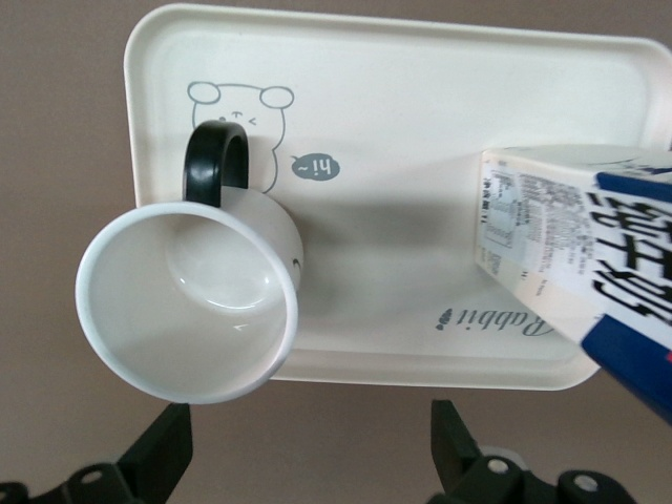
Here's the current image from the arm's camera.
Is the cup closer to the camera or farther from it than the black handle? farther
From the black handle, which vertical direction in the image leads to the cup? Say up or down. down
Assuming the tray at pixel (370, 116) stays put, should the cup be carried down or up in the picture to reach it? up
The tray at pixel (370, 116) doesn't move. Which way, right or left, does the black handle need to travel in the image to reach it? right
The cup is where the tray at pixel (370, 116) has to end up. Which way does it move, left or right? left
